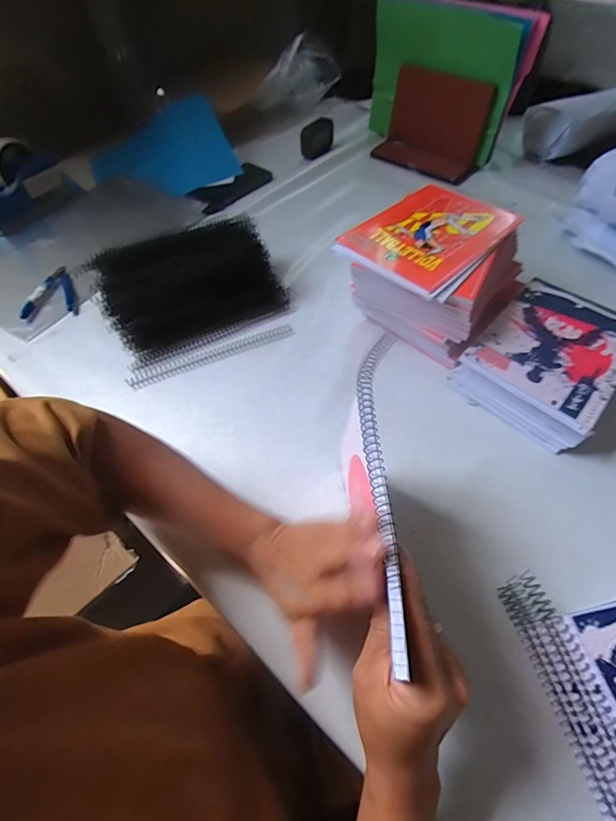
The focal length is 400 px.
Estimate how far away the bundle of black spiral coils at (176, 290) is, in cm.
55.2
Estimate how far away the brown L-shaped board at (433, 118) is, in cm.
76.5
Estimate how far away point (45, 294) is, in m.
0.587
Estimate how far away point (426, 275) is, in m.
0.477
